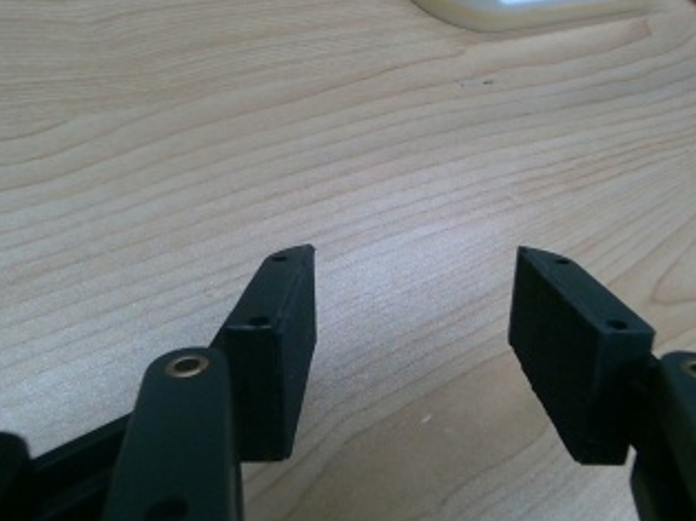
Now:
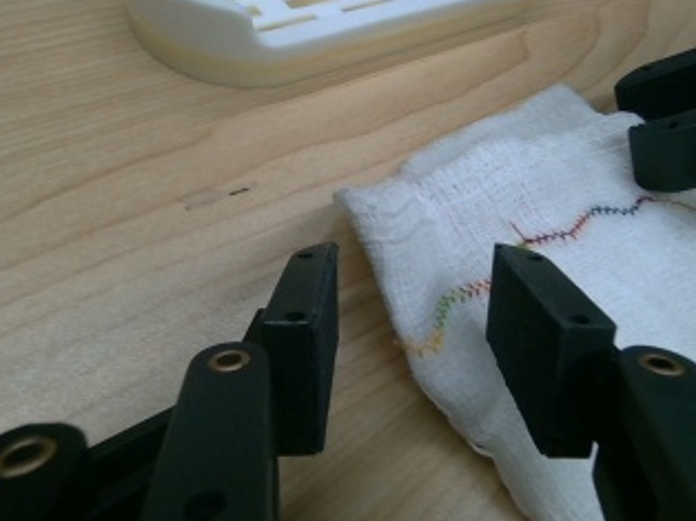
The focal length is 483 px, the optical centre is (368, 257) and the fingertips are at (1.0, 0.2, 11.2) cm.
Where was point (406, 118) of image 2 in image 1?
[577, 59]
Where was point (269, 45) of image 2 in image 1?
out of view
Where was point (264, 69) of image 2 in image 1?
[493, 18]
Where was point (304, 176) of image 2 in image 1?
[522, 80]
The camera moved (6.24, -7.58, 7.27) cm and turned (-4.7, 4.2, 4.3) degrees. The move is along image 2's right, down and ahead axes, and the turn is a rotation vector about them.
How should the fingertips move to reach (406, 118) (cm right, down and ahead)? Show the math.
Same point in image 1: (577, 59)
Lens distortion: small
Corrected for the turn = (577, 59) rotated by (4.7, -4.2, -4.3) degrees = (526, 3)
Disparity in x = 526 - 406 = 120 px
Pixels from centre = 526 - 368 = 158 px
Depth = (focal length · move right - pixels from centre · move ahead) / disparity = (483 · 6.24 - 158 · 7.27) / 120 = (3013.92 - 1148.66) / 120 = 1865.26 / 120 = 15.5 cm
Right of the camera = (x - centre x) · depth / focal length = (406 - 368) · 15.5 / 483 = 1.2 cm
Down from the camera = (y - centre y) · depth / focal length = (118 - 257) · 15.5 / 483 = -4.5 cm
Offset = (right, down, depth) - fingertips = (1.2, -4.5, 15.5) - (1.0, 0.2, 11.2) = (0.2, -4.7, 4.3) cm
Would closing now pinch that exact spot? no
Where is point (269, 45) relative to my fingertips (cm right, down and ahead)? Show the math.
Same point in image 1: out of view, so can't triangulate
Estimated depth ≈ 13.3 cm
Right of the camera = (x - centre x) · depth / focal length = (269 - 368) · 13.3 / 483 = -2.7 cm
Down from the camera = (y - centre y) · depth / focal length = (45 - 257) · 13.3 / 483 = -5.8 cm
Offset = (right, down, depth) - fingertips = (-2.7, -5.8, 13.3) - (1.0, 0.2, 11.2) = (-3.7, -6.0, 2.1) cm
Would closing now pinch that exact spot? no
